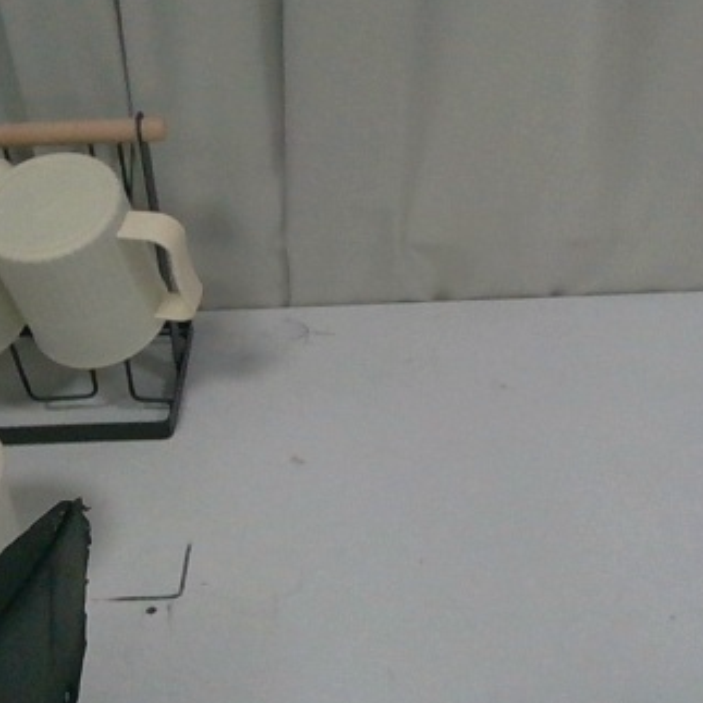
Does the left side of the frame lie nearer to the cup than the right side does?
yes
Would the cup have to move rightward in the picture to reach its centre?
yes
